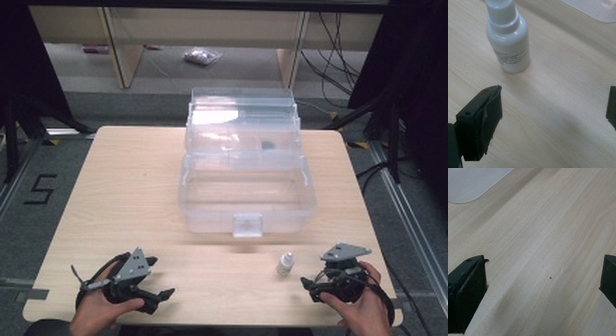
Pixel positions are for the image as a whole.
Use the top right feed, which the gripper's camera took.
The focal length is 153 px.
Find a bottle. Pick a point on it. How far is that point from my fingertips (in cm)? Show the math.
Where the fingertips would meet: at (552, 92), depth ≈ 11.2 cm
Bottle: at (508, 38), depth ≈ 10.4 cm
Ahead = object depth - fingertip depth = 10.4 - 11.2 = -0.8 cm
Right of the fingertips ≈ -3.0 cm
Down from the fingertips ≈ -3.7 cm
Total distance = sqrt(ahead^2 + right^2 + down^2) = sqrt((-0.8)^2 + (-3.0)^2 + (-3.7)^2) = 4.8 cm
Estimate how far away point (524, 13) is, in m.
0.176
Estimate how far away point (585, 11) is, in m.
0.178
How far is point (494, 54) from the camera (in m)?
0.158
